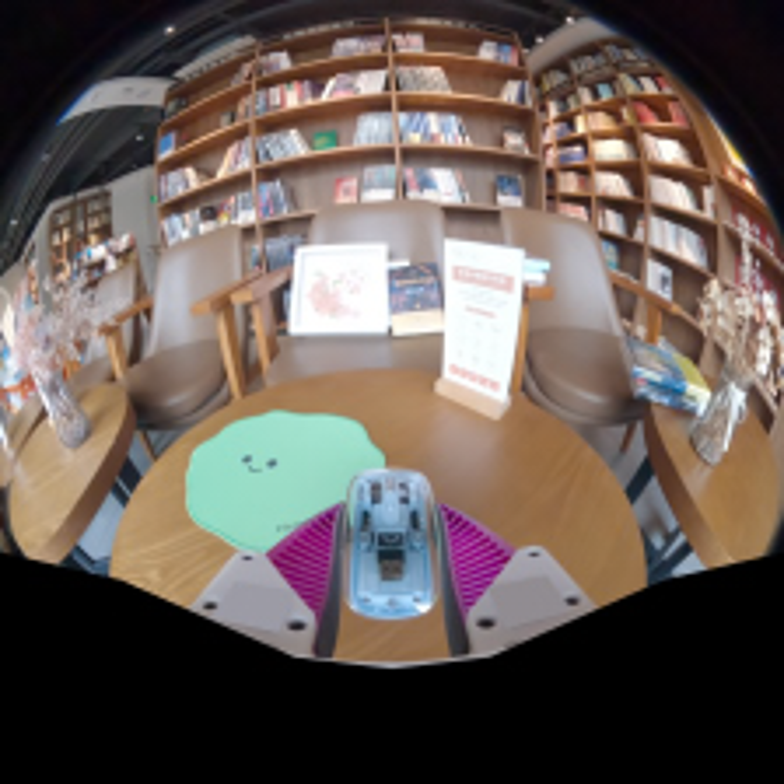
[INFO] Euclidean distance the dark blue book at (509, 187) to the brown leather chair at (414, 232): 118.8 cm
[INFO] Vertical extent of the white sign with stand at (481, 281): 20.8 cm
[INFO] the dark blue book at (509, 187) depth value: 152.5 cm
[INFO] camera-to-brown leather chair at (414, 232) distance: 92.3 cm
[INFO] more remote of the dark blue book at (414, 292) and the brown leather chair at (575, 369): the dark blue book
